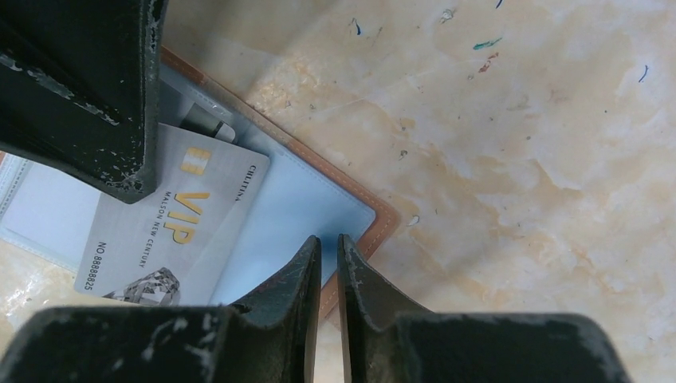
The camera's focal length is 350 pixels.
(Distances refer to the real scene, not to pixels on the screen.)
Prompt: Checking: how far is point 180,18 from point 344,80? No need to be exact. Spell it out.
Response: seven centimetres

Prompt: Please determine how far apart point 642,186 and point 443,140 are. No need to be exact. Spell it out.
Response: nine centimetres

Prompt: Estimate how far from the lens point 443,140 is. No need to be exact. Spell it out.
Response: fifteen centimetres

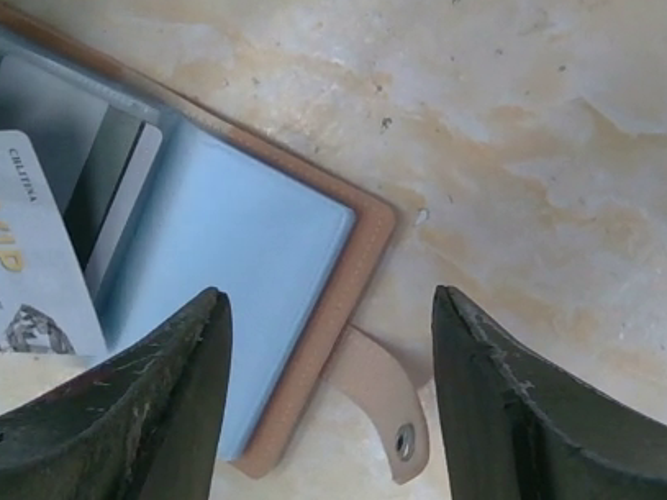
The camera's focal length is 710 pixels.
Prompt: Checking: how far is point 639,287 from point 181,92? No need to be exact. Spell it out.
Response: fifteen centimetres

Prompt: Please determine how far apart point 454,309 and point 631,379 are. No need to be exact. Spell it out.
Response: eleven centimetres

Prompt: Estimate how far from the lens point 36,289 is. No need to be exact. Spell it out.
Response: twenty-three centimetres

